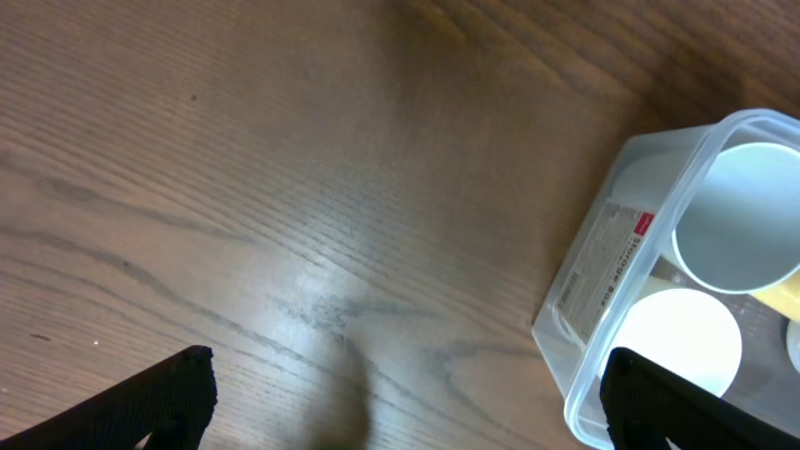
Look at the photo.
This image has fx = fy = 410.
After going 6.5 cm forward, am I still short of the container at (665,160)? Yes or no?
Yes
Sideways move to line up with the container, please. Answer in centimetres.
14.3 cm to the right
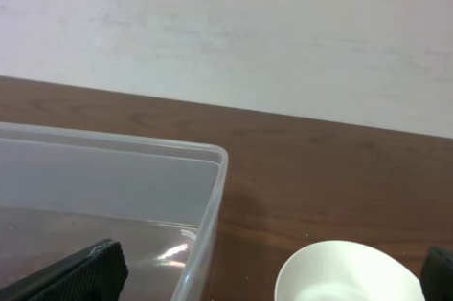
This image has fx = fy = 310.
After going 30 cm forward, am I still short of the container at (67,186)? Yes or no?
No
Sideways move to line up with the container at (67,186), please. Answer in centimetres.
20.8 cm to the left
